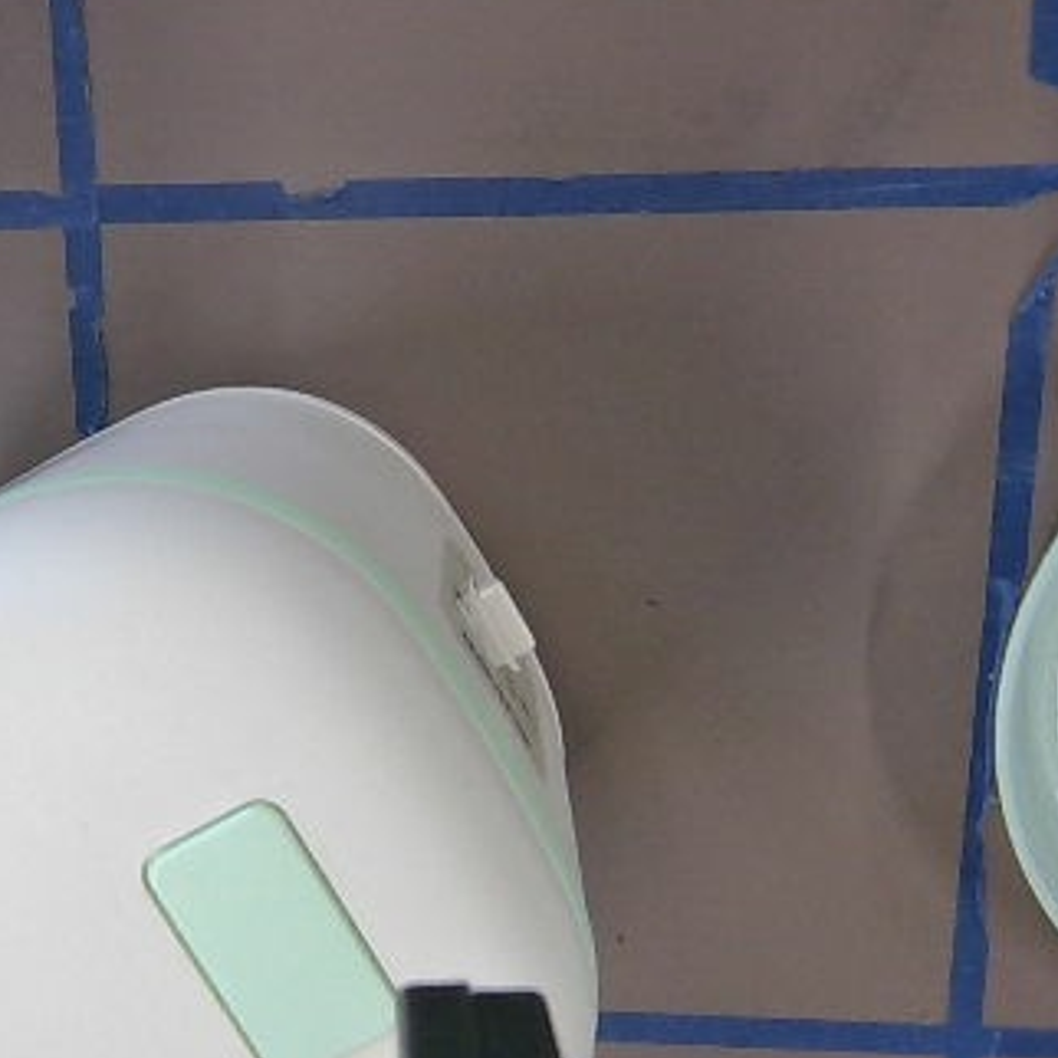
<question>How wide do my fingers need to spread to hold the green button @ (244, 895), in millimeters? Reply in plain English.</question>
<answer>A gripper closing on the green button @ (244, 895) needs an opening of about 25 mm.</answer>
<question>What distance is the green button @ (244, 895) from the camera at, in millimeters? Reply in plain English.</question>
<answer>The distance between the lens and the green button @ (244, 895) is 242 mm.</answer>
